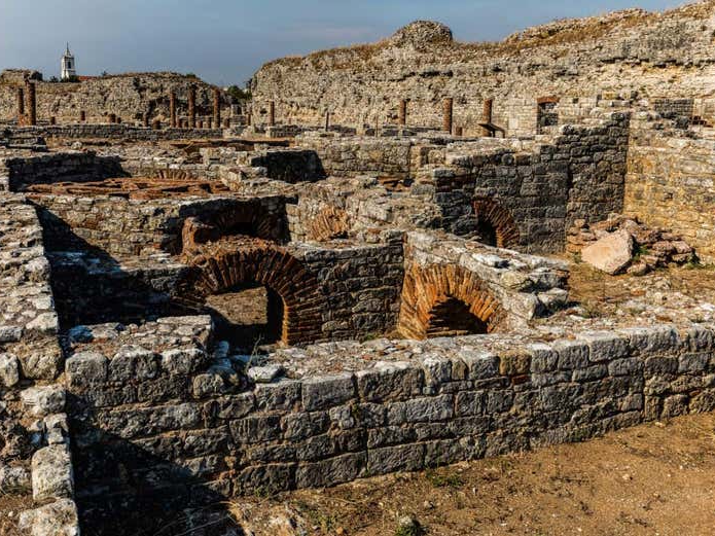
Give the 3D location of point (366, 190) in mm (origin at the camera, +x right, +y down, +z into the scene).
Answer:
(143, -1205, 11100)

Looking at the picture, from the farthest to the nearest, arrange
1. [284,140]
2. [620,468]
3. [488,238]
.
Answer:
[284,140]
[488,238]
[620,468]

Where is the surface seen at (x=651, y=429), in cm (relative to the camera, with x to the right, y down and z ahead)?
(240, 132, 587)

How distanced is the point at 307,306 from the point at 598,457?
13.0 feet

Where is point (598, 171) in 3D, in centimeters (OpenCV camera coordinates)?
(493, -198, 1470)

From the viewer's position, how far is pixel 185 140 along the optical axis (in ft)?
73.9

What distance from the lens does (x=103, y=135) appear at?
2346cm

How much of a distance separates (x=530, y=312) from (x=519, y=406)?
4.17 feet

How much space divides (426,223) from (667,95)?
15171 mm

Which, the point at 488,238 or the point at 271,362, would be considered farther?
the point at 488,238

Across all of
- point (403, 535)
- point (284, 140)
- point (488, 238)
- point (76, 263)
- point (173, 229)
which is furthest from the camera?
point (284, 140)

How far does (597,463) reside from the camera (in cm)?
539

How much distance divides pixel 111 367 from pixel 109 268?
344cm

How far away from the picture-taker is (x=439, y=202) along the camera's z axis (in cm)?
1278

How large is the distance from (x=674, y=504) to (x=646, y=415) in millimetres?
1095

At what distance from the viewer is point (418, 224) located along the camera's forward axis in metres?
9.21

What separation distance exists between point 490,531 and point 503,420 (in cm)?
98

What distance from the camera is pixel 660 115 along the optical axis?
15158 mm

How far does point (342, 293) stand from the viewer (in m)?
8.54

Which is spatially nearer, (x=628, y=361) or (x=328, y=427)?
(x=328, y=427)

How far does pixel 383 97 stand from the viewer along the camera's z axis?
33.1 m

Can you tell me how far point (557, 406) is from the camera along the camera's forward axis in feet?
18.1
